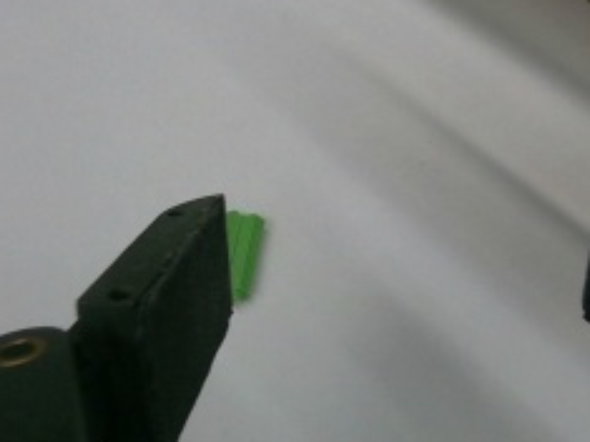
How far are the point at [99, 357] and the point at [134, 119] from each other?
A: 89 millimetres
B: 195 millimetres
C: 132 millimetres
D: 60 millimetres

C

Estimate how far from the lens the point at [134, 119] is.
A: 187 millimetres
B: 318 millimetres

A

How far back from the lens is the point at [99, 357]?
A: 150 millimetres
B: 69 millimetres

B

Which one is farther, camera-wise: the point at [387, 212] or the point at [28, 362]?
A: the point at [387, 212]
B: the point at [28, 362]

A

Give the depth of the point at [64, 109] relative to the camera.
A: 125 millimetres
B: 191 millimetres

B

Find out if the point at [573, 84] is farther than 400 millimetres from the camera
A: No
B: Yes

A

depth from camera for the point at [340, 144]
A: 180 millimetres
B: 90 millimetres

A

